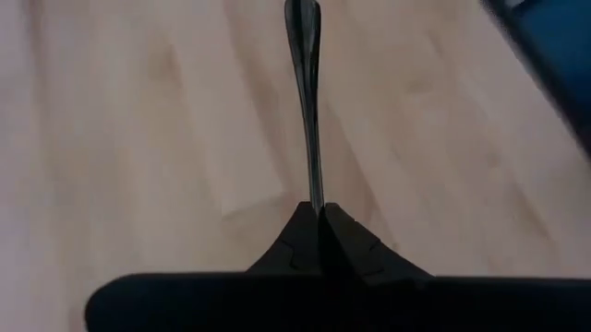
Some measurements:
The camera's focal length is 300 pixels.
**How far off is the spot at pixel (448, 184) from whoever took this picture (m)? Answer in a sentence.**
Its depth is about 0.186 m.

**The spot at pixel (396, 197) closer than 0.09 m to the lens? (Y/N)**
N.

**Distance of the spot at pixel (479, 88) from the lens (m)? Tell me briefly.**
Estimated at 0.208 m.

